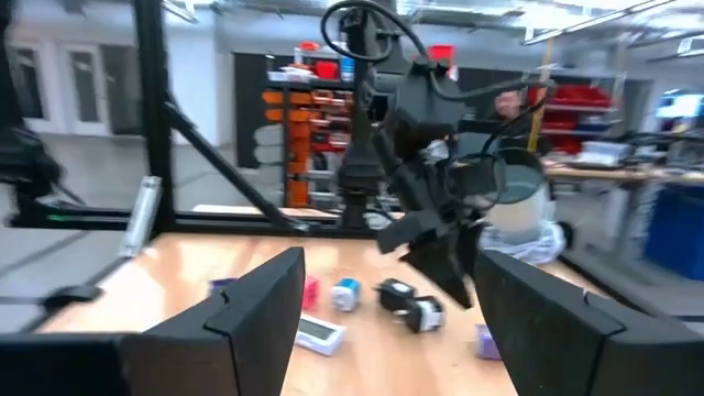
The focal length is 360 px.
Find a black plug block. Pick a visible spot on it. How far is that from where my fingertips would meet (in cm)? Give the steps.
Where the fingertips would meet: at (387, 259), depth ≈ 10.9 cm
Black plug block: at (397, 292), depth ≈ 43.8 cm
Ahead = object depth − fingertip depth = 43.8 − 10.9 = 32.9 cm
Right of the fingertips ≈ 4.4 cm
Down from the fingertips ≈ 9.6 cm
Total distance = √(ahead² + right² + down²) = √(32.9² + 4.4² + 9.6²) = 34.6 cm
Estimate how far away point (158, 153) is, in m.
0.62
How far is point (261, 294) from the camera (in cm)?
7.2
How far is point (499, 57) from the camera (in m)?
4.62
